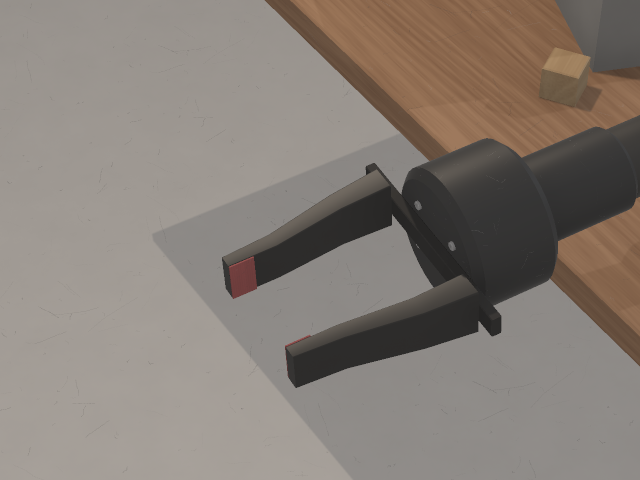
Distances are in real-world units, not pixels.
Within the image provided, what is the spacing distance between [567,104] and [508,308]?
743 mm

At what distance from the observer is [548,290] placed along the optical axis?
2.304 meters

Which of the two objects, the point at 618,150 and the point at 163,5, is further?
the point at 163,5

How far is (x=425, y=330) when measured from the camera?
98.4cm

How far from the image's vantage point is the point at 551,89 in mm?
1560

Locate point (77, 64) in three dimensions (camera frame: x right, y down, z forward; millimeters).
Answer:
(-319, -231, 2600)

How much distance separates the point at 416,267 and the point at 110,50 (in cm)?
56.7

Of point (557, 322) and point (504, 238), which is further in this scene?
point (557, 322)

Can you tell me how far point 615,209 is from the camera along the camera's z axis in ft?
3.419

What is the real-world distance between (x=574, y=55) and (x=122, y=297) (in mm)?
867

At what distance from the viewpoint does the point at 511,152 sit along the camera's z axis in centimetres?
101.1

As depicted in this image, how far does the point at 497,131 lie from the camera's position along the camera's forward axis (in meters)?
1.539

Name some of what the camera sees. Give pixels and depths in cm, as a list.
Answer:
- block (564,77): 154.7 cm

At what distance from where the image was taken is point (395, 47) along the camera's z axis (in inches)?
63.60

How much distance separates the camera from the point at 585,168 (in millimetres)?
1028

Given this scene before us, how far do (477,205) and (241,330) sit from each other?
1.273m

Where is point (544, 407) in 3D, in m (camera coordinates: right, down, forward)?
(0.247, 0.184, 2.170)
